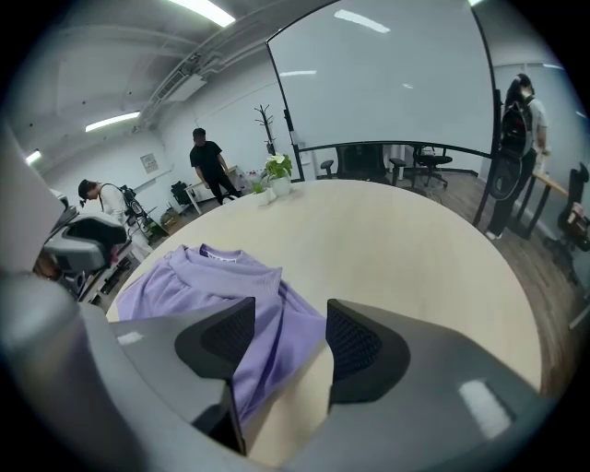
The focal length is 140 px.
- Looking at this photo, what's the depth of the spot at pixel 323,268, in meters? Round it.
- 0.21 meters
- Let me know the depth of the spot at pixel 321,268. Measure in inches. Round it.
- 8 inches
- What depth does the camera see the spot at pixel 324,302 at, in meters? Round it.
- 0.16 meters
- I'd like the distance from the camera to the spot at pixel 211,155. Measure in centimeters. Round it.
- 201 centimeters
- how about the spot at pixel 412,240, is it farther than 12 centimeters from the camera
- yes
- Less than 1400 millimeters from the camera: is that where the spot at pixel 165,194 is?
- no
